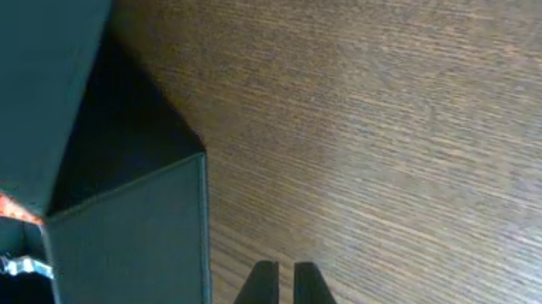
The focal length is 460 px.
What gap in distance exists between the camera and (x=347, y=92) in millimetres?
172

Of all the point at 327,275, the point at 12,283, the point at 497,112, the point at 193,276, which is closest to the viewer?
the point at 497,112

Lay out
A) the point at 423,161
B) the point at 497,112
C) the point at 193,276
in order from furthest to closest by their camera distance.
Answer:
the point at 193,276
the point at 423,161
the point at 497,112

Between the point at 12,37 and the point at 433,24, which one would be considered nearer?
the point at 433,24

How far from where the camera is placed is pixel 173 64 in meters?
0.220

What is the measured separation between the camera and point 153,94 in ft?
0.768

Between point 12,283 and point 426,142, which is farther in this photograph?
point 12,283

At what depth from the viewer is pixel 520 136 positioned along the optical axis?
142 millimetres

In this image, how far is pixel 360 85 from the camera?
168 millimetres

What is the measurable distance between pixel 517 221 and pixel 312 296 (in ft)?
0.350

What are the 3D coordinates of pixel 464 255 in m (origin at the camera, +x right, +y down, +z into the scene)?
(0.070, 0.037, 0.167)

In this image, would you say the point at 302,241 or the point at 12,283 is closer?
the point at 302,241

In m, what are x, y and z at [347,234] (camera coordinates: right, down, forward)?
(0.032, 0.034, 0.195)

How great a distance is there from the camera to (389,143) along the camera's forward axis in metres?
0.169

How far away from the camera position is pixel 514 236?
6.08 inches

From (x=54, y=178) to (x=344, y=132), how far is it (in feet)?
0.350

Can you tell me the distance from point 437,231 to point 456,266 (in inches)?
0.58

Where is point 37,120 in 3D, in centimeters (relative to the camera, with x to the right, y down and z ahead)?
(-8.5, -1.2, 17.0)

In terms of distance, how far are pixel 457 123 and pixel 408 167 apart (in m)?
0.025

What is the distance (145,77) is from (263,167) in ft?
0.263

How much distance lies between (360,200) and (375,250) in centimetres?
2.3

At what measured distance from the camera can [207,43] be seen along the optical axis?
0.667ft

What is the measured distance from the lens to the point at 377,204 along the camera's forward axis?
181mm
